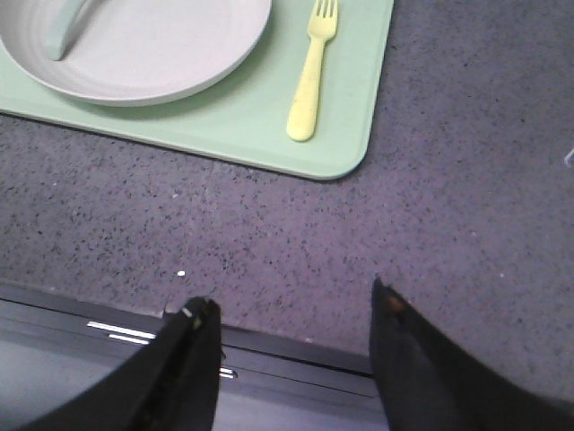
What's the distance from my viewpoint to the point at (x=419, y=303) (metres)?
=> Around 0.296 metres
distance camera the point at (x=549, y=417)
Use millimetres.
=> Around 61 millimetres
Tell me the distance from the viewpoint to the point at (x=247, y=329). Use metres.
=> Around 0.286 metres
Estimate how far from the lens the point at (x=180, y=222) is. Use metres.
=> Around 0.318 metres
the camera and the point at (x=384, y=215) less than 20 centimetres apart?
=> No
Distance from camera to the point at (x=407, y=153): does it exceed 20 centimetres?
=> Yes
